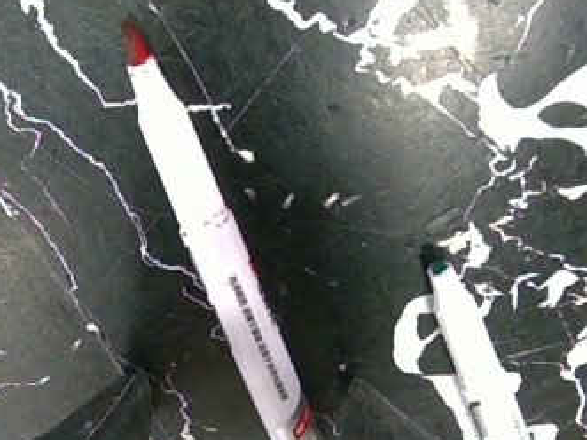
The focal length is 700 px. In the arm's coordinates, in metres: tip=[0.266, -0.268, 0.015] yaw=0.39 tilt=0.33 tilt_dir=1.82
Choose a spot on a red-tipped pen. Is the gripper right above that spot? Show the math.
Red-tipped pen: pixel (139, 52)
Where the gripper would land: (241, 383)
Error right in the picture: about -0.015 m
Error up in the picture: about 0.070 m
Picture right, in the arm's axes = (cos(yaw), sin(yaw)) = (cos(0.39), sin(0.39)) = (0.925, 0.380)
Picture up, in the arm's axes = (-sin(yaw), cos(yaw)) = (-0.380, 0.925)
Move = error right * picture right + error up * picture up = -0.015 * (0.925, 0.380) + 0.070 * (-0.380, 0.925) = (-0.040, 0.059) m
Target = tip + move = (0.266, -0.268) + (-0.040, 0.059) = (0.226, -0.209) m
Length of the move = sqrt((-0.040)^2 + 0.059^2) = 0.071 m
Lined up (within 0.02 m)? 0.071 >= 0.02, so no
